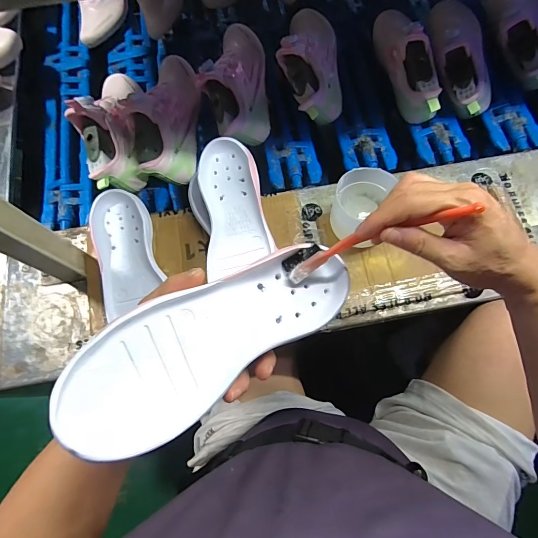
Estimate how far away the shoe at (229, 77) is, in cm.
64.2
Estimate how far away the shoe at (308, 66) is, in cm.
65.5
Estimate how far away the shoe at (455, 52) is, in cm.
65.3
